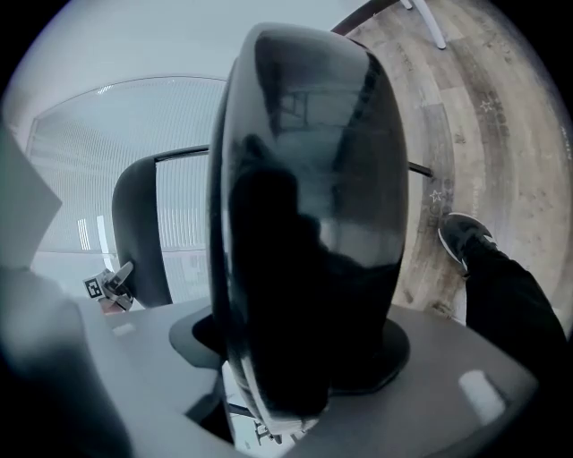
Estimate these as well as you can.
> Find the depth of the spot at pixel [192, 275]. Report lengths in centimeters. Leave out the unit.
72.4
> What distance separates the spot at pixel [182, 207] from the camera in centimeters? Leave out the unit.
65.8
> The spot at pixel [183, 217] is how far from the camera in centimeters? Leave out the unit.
66.9
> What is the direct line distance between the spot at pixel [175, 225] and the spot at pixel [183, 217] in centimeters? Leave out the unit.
6.9
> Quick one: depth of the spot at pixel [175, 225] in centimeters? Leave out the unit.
65.3
